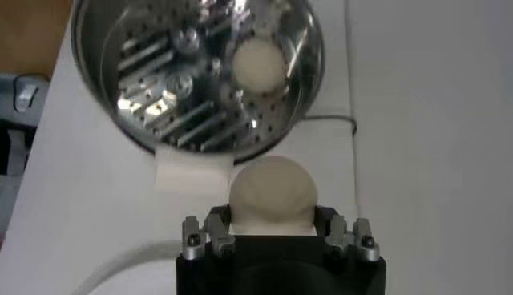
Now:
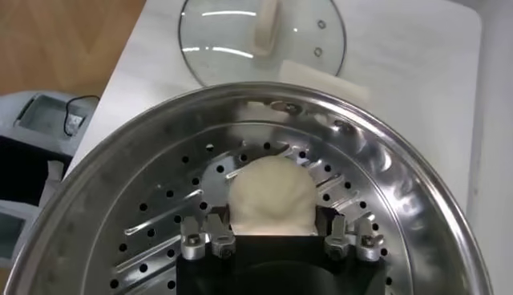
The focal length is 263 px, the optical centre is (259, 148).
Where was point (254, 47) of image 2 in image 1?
out of view
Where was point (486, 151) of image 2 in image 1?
[352, 34]
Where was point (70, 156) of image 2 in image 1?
[31, 123]
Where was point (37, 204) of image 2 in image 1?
[4, 172]
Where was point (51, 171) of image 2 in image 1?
[13, 139]
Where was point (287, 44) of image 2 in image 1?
out of view
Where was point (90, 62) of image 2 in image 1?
[26, 47]
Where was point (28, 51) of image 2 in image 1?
out of view
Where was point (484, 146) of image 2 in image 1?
[351, 31]
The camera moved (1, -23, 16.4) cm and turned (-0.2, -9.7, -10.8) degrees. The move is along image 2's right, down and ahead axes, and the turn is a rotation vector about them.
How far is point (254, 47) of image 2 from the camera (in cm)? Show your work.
Match in image 1: out of view, so can't triangulate
Depth by eye ≈ 40.7 cm
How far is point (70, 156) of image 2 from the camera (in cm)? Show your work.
Match in image 1: (31, 123)
Lens distortion: small
Corrected for the turn = (31, 123) rotated by (0.2, 9.7, 10.8) degrees = (107, 91)
Shift in y = 91 - 156 = -65 px
Pixels from centre = 91 - 148 = -57 px
Depth = (focal length * move down - pixels from centre * move ahead) / shift = (263 * (-23) - (-57) * 16.4) / (-65) = (-6049 - (-934.8)) / (-65) = -5114.2 / (-65) = 78.7 cm
